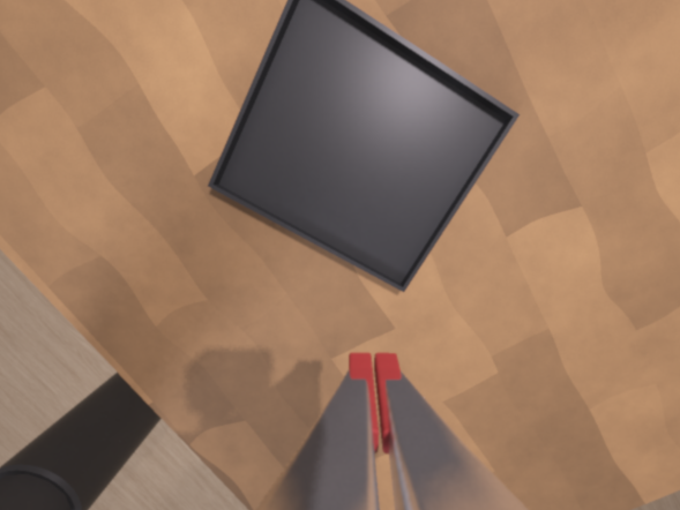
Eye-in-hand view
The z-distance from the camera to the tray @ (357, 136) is 0.198 m.
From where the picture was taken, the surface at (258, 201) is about 0.212 m away.
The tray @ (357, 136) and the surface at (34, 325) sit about 1.406 m from each other.
